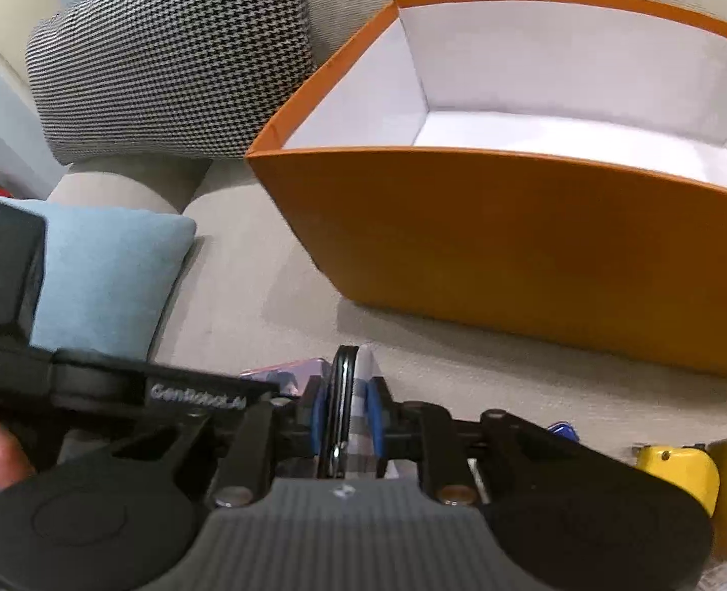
houndstooth cushion pixel ... x=171, y=62
sensor-to-point x=489, y=141 distance (inches) ... 10.7
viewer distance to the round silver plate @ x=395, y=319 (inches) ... can't see any round silver plate
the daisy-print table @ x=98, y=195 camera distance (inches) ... no daisy-print table in view
nearer item, point x=585, y=324 vs point x=112, y=300 ... point x=585, y=324
